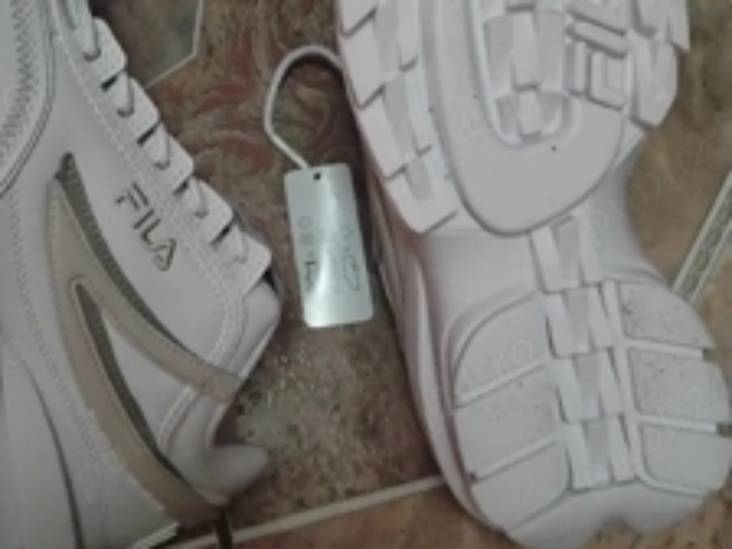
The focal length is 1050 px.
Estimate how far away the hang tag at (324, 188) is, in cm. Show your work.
Endpoints: (294, 48), (335, 328)
Real span ~ 10.8 cm
Apparent span = sqrt((335 - 294)**2 + (328 - 48)**2) = 283 px
Distance from the camera = focal length * real span / apparent span = 1050 * 10.8 / 283 = 40.1 cm
